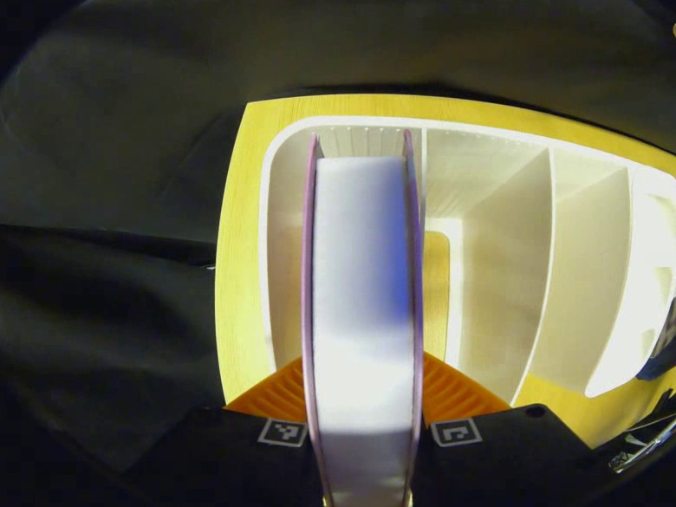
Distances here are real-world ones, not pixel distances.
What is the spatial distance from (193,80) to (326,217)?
11.62 inches

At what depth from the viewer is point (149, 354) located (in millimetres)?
432

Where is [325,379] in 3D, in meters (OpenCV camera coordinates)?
(-0.005, 0.049, 0.087)

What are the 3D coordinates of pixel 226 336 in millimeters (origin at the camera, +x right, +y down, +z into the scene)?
(-160, 135, 356)

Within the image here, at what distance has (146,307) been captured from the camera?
0.440 metres

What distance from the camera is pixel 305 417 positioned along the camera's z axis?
8.4cm

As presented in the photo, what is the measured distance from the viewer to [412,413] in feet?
0.261

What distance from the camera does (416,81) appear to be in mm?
270

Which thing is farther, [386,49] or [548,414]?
[386,49]

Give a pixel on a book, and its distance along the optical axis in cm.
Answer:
(362, 328), 9.2 cm

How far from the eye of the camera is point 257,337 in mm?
355

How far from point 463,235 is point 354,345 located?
0.278 meters

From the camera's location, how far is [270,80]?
274 millimetres

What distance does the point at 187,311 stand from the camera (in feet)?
1.700

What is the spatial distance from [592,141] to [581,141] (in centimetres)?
3.3

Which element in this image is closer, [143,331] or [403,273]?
[403,273]

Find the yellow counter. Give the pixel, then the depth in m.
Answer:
(237, 267), 0.355 m

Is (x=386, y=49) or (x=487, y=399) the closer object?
(x=487, y=399)

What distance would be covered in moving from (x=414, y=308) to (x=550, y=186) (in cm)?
15.1

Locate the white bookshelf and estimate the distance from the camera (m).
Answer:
(575, 267), 0.217 m
